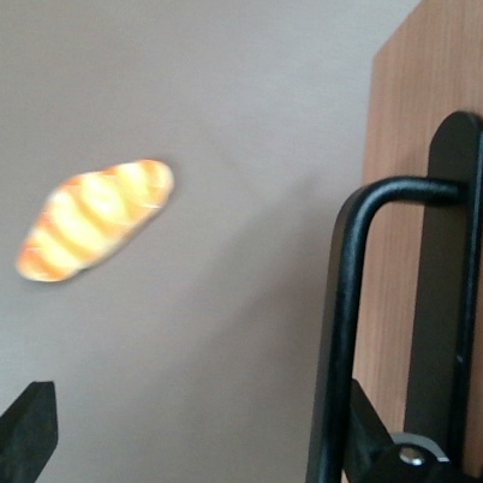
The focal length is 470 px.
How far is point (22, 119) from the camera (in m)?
0.384
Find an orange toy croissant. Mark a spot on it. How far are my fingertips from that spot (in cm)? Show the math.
Where the fingertips would meet: pixel (190, 365), depth ≈ 16.3 cm
Orange toy croissant: pixel (96, 209), depth ≈ 34.9 cm
Forward = object depth − fingertip depth = 34.9 − 16.3 = 18.6 cm
Right of the fingertips ≈ -8.4 cm
Down from the fingertips ≈ -5.7 cm
Distance = √(forward² + right² + down²) = √(18.6² + (-8.4)² + (-5.7)²) = 21.2 cm
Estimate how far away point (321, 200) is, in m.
0.387
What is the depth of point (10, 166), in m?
0.382
